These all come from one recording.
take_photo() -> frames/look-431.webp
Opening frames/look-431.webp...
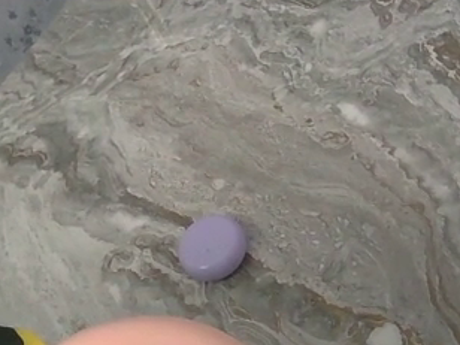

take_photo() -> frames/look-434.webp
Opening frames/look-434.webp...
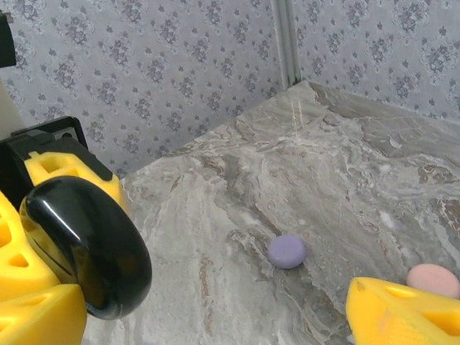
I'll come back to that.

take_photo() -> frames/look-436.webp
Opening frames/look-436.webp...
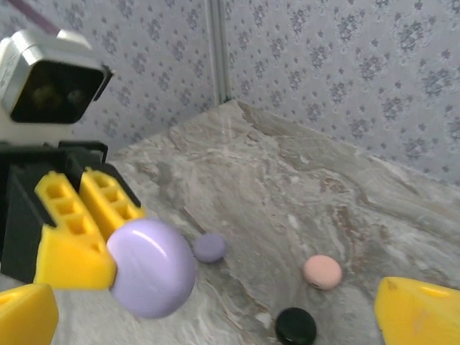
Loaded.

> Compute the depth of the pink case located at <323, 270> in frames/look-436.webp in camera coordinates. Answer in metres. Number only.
0.437
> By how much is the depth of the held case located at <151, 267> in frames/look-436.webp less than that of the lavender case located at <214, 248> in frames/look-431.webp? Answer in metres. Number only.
0.258
